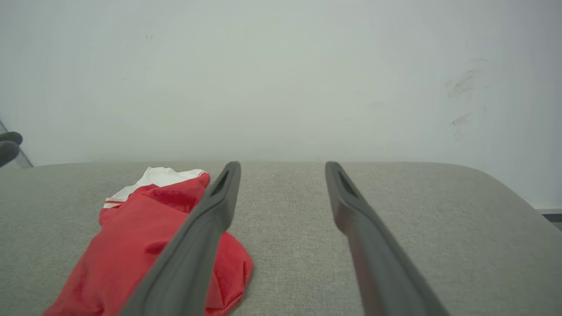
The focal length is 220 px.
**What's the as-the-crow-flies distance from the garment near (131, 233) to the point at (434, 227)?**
Measured in 3D, the distance from the garment near (131, 233) to the point at (434, 227) is 33.4cm.

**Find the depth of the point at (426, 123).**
The point at (426, 123) lies at roughly 54.0cm from the camera.

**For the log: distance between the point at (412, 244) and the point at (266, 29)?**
A straight line from the point at (412, 244) to the point at (266, 29) would be 48.4cm long.

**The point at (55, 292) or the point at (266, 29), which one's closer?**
Comparing the point at (266, 29) and the point at (55, 292), the smaller distance from the camera belongs to the point at (55, 292).

